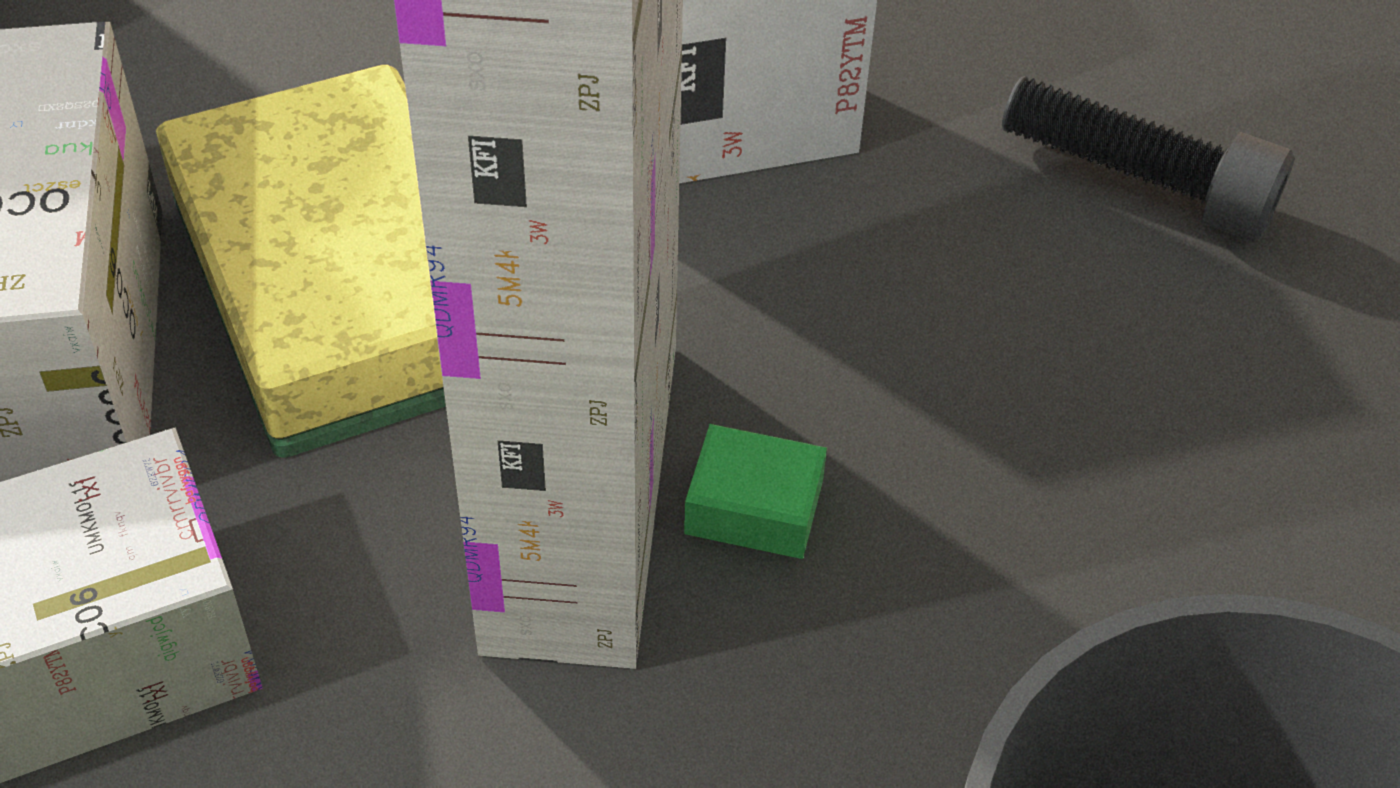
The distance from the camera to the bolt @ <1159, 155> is 455 mm.
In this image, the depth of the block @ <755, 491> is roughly 383 mm.
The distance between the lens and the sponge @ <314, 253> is 410 mm.
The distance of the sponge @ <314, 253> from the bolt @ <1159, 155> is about 213 mm.
